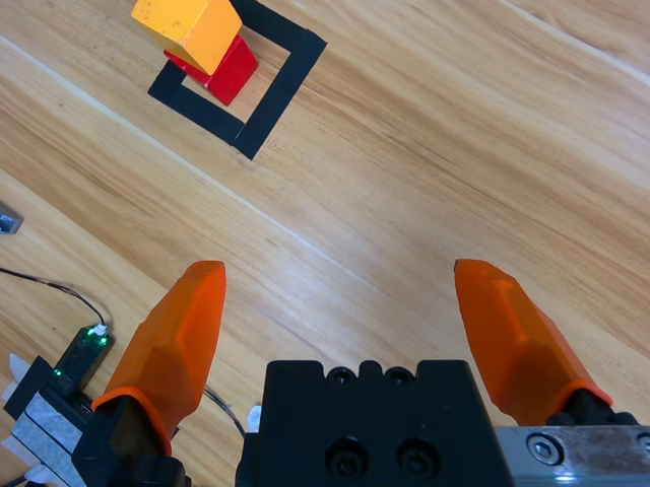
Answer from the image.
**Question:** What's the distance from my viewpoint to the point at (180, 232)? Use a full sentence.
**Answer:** The range from the camera to the point at (180, 232) is 30.5 cm.

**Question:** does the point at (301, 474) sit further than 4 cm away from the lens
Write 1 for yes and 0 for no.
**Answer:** 1

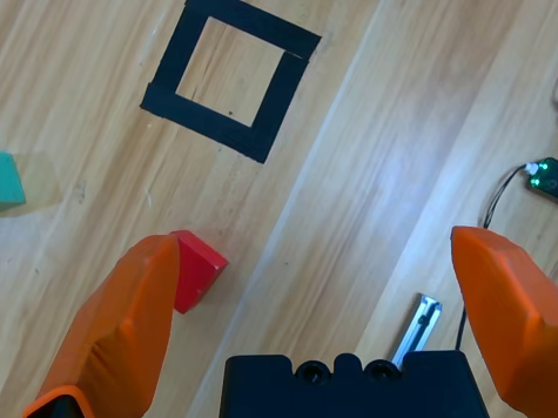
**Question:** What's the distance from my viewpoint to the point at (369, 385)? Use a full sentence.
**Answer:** The range from the camera to the point at (369, 385) is 7.7 cm.

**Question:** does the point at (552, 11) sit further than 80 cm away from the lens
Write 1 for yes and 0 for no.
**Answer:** 0

